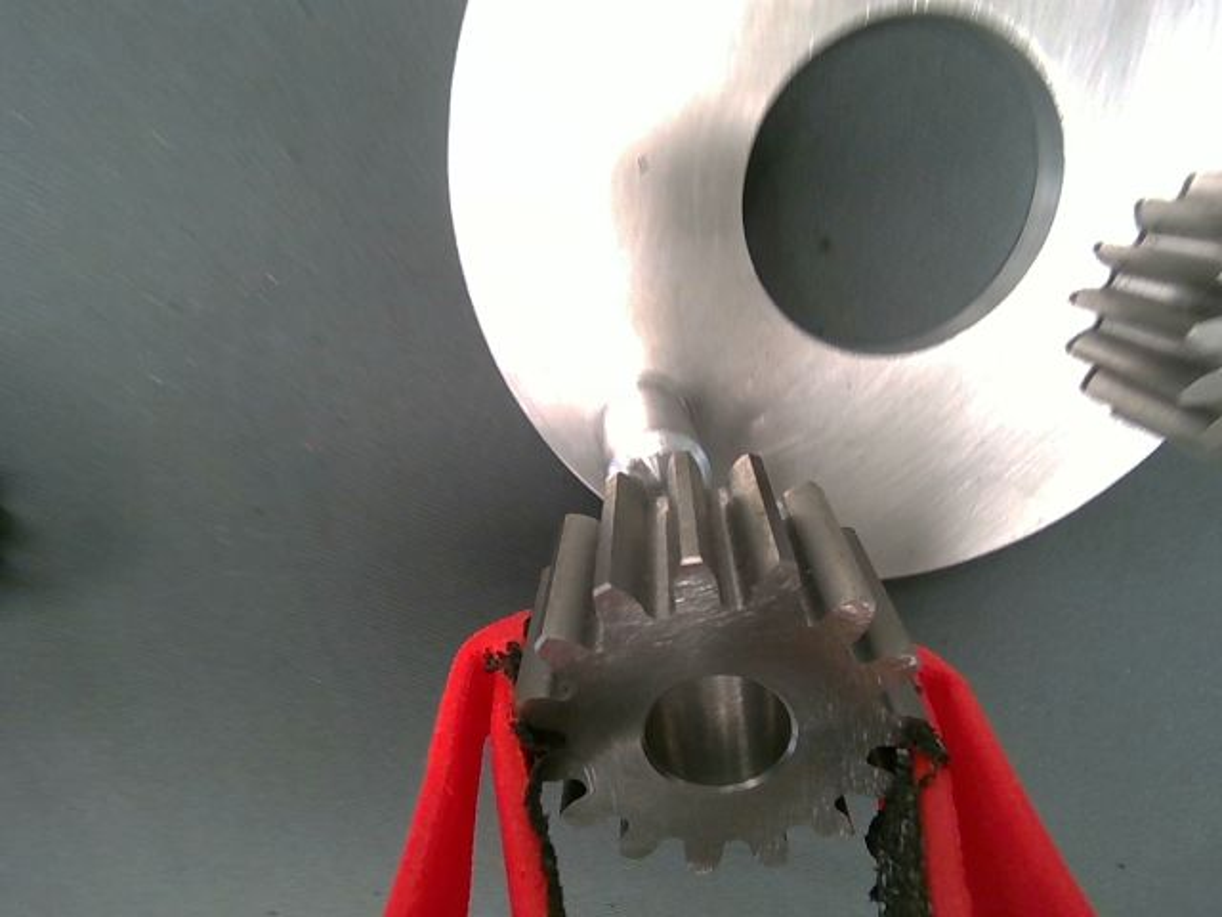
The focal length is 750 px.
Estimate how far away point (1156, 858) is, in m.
0.195
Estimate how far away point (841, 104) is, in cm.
11.6
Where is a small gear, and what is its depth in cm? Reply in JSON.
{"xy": [718, 663], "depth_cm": 7.4}
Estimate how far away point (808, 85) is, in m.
0.115
